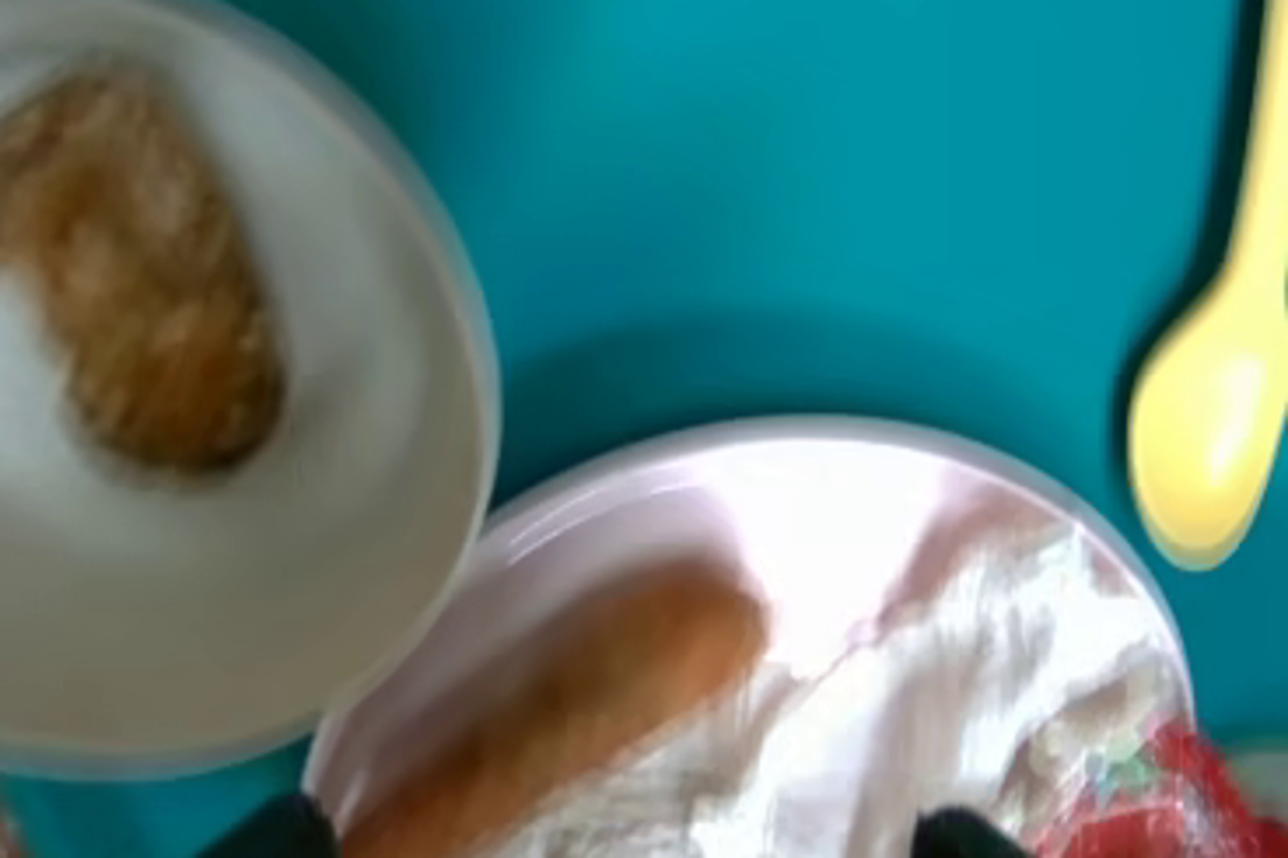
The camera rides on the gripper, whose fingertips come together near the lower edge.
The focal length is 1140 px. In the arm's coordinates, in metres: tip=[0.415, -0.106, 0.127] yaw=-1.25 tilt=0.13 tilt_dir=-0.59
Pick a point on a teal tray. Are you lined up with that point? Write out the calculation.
Teal tray: at (806, 71)
Spot straight below the gripper: (552, 383)
Error right in the image ≈ 0.044 m
Error up in the image ≈ 0.055 m
Image right, in the arm's axes = (cos(yaw), sin(yaw)) = (cos(-1.25), sin(-1.25)) = (0.315, -0.949)
Image up, in the arm's axes = (-sin(yaw), cos(yaw)) = (0.949, 0.315)
Move = error right × image right + error up × image up = 0.044 × (0.315, -0.949) + 0.055 × (0.949, 0.315) = (0.066, -0.024) m
New position = tip + move = (0.415, -0.106) + (0.066, -0.024) = (0.481, -0.130) m
Distance to move = √(0.066² + (-0.024)²) = 0.070 m
Lined up (within 0.02 m)? 0.070 ≥ 0.02, so no
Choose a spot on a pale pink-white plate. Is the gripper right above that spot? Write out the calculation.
Pale pink-white plate: at (813, 499)
Spot straight below the gripper: (552, 383)
Error right in the image ≈ 0.047 m
Error up in the image ≈ -0.020 m
Image right, in the arm's axes = (cos(yaw), sin(yaw)) = (cos(-1.25), sin(-1.25)) = (0.315, -0.949)
Image up, in the arm's axes = (-sin(yaw), cos(yaw)) = (0.949, 0.315)
Move = error right × image right + error up × image up = 0.047 × (0.315, -0.949) + (-0.020) × (0.949, 0.315) = (-0.004, -0.051) m
New position = tip + move = (0.415, -0.106) + (-0.004, -0.051) = (0.411, -0.157) m
Distance to move = √((-0.004)² + (-0.051)²) = 0.051 m
Lined up (within 0.02 m)? 0.051 ≥ 0.02, so no
